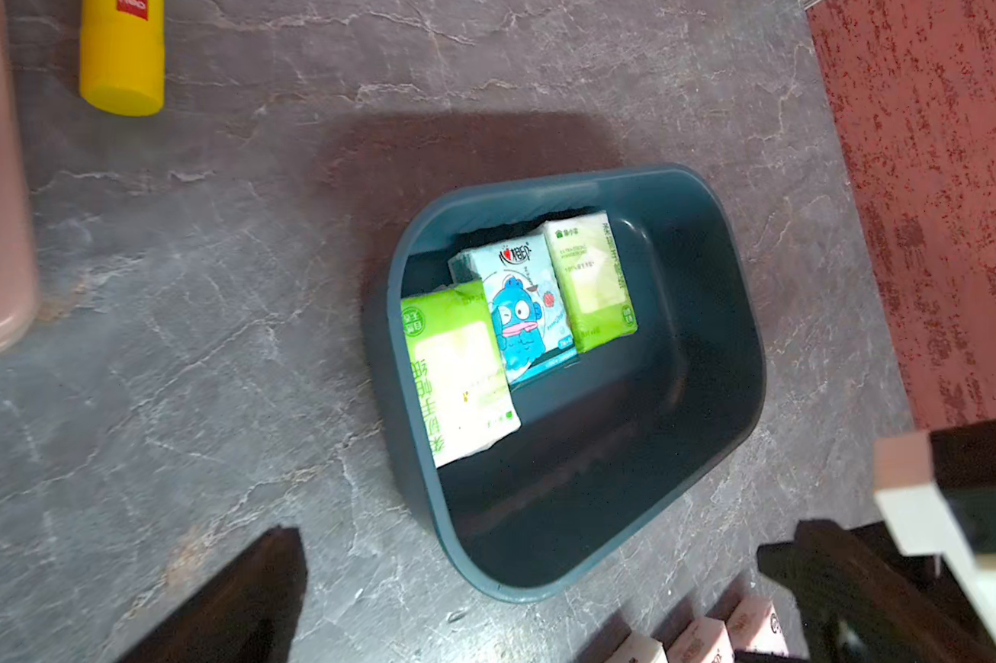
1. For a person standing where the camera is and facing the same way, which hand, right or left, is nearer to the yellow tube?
Left.
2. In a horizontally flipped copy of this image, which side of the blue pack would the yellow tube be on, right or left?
Right.
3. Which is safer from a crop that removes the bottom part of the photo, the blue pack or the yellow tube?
The yellow tube.
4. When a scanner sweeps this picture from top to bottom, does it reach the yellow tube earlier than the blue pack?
Yes.
